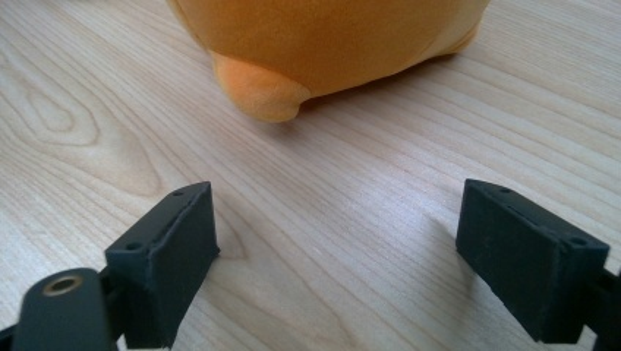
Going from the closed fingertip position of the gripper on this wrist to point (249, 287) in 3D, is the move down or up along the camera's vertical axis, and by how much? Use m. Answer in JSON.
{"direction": "down", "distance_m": 0.028}

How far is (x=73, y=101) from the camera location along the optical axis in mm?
135

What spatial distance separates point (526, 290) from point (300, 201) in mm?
69

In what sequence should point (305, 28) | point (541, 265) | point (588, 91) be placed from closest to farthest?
point (541, 265) → point (305, 28) → point (588, 91)

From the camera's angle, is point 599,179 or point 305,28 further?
point 599,179

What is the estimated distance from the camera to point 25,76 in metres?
0.143

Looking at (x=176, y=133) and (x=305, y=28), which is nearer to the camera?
(x=305, y=28)

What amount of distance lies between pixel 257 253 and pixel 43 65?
13.8 cm

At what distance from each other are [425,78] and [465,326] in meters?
0.101

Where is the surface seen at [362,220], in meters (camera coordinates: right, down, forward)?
(0.018, 0.016, 0.110)

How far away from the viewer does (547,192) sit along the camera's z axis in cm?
11.5

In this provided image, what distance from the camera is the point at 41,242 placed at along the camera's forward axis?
0.346 feet

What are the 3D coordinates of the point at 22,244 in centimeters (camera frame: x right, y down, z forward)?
(-9.5, 2.3, 10.5)

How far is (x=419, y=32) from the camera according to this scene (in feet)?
0.333

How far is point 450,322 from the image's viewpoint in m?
0.094

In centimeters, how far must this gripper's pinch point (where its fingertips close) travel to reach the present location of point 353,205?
0.8

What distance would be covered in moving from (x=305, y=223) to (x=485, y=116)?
89mm

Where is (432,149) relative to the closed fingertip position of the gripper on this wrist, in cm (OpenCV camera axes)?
(3.9, -1.6, 1.2)

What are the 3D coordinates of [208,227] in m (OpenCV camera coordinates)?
(-0.027, 0.014, 0.084)

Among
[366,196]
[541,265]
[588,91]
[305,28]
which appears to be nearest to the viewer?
[541,265]

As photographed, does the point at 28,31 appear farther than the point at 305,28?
Yes

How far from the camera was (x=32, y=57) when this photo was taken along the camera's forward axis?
14.9cm

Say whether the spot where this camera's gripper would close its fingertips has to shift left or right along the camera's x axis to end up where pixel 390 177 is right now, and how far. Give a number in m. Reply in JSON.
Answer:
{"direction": "right", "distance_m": 0.021}

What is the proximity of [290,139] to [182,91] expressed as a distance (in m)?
0.054

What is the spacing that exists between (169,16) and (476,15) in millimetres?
144

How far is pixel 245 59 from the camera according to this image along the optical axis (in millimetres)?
91

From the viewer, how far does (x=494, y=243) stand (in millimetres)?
75
